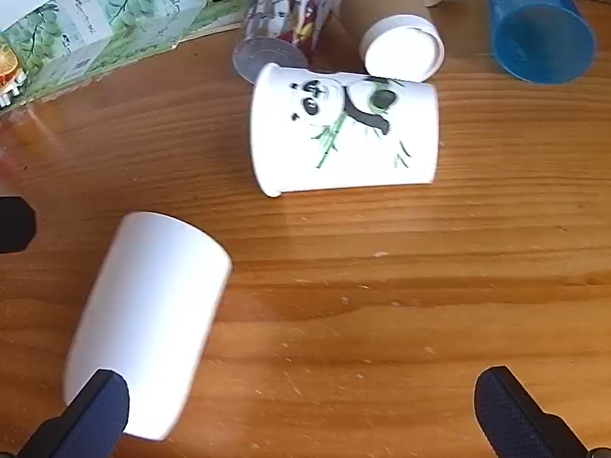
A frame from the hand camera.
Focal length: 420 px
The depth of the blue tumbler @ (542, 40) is 23.1cm.
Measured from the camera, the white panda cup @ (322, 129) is 18.1cm away.
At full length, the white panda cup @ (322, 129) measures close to 8.6cm.
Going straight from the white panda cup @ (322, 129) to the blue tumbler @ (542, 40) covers 19.2cm.
